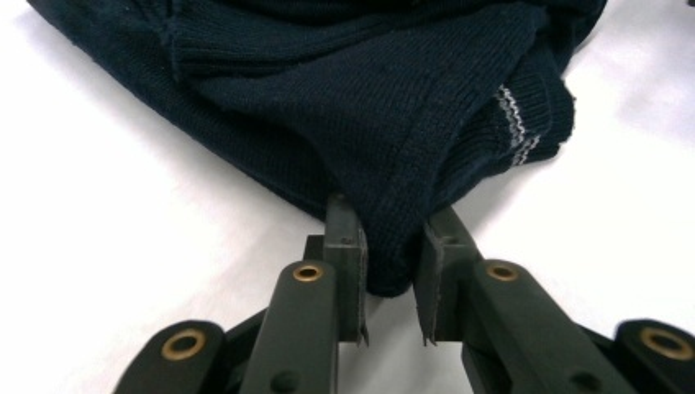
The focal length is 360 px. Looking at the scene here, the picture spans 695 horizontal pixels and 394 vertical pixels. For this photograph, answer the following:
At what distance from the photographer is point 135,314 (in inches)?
4.12

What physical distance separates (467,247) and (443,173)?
0.022 metres

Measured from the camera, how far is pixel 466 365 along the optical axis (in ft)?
0.238

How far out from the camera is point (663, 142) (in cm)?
15.0

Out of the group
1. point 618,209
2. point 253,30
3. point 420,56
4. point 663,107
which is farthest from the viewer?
point 663,107

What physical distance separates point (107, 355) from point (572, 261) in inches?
5.78

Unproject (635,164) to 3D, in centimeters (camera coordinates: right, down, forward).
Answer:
(11.6, -1.3, 14.3)

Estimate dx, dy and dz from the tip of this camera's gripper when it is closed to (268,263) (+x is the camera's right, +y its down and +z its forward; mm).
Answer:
(-35, 14, 1)

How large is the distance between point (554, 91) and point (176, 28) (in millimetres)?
115

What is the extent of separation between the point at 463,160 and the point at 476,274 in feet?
0.109

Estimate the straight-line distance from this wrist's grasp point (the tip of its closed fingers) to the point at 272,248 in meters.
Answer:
0.036

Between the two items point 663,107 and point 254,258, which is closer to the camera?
point 254,258

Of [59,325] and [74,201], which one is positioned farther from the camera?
[74,201]

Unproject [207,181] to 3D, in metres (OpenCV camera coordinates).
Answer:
(-0.051, -0.006, 0.130)

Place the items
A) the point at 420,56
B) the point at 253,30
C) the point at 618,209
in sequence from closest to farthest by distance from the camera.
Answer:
the point at 420,56, the point at 253,30, the point at 618,209

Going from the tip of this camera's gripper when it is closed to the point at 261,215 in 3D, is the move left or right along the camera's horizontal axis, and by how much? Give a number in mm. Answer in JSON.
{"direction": "left", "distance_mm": 40}

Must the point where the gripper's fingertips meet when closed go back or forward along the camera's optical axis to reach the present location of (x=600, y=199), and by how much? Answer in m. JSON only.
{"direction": "forward", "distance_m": 0.020}

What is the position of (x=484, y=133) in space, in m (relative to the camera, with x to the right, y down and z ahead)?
(0.035, -0.016, 0.092)

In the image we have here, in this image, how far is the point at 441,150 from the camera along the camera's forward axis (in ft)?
0.261

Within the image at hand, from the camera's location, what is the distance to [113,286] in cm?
10.9

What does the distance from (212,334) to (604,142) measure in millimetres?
165

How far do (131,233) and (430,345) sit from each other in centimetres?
10.2

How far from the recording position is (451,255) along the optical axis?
0.234 feet

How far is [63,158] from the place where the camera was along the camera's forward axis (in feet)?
0.435

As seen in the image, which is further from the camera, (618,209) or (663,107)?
(663,107)

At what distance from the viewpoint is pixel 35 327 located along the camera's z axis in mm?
102

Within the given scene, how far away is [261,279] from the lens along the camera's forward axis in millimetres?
112
